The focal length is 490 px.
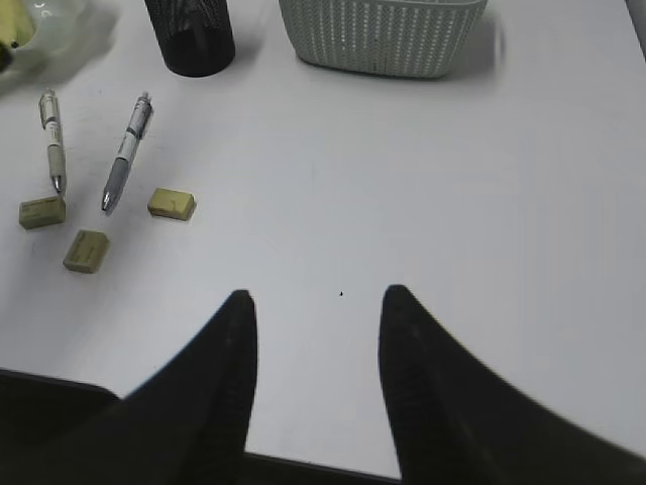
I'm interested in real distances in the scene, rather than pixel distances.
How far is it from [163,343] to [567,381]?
0.897 feet

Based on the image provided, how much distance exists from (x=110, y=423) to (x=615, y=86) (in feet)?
1.830

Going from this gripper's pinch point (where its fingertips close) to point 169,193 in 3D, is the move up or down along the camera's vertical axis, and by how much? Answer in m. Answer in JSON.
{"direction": "up", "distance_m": 0.051}

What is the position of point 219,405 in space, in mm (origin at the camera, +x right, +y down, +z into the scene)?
(-17, 29, 79)

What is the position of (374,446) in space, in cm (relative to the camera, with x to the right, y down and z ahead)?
(3.1, 13.6, 30.7)

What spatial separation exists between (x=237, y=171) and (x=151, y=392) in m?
0.375

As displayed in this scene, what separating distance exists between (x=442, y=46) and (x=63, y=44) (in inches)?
15.35

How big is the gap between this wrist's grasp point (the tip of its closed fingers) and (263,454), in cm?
22.0

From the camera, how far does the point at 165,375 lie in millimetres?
81

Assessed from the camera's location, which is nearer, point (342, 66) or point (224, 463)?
point (224, 463)

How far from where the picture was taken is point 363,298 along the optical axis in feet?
1.195

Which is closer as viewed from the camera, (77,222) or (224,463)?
(224,463)

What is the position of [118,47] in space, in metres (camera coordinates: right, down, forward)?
(-0.226, -0.193, 0.547)

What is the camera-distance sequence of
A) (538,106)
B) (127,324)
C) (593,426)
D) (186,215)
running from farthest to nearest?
(538,106)
(186,215)
(127,324)
(593,426)

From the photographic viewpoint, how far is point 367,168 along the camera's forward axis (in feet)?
1.440

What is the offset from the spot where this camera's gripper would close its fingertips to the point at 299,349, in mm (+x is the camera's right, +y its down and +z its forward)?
(-17, 61, 221)

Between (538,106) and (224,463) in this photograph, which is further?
(538,106)

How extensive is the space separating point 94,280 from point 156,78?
0.781ft

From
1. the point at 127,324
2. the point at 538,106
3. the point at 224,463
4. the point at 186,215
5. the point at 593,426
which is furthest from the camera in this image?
the point at 538,106

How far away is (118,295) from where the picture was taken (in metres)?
0.369

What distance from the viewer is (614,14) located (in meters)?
0.568

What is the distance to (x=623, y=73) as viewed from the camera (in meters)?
0.508

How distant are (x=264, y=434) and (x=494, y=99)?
371 mm

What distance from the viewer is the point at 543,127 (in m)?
0.465

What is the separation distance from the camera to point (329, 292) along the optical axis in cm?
36.7

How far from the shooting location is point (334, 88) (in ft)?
1.651

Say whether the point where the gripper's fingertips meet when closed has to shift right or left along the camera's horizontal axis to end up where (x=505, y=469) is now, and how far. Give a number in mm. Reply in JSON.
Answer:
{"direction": "right", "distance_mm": 21}
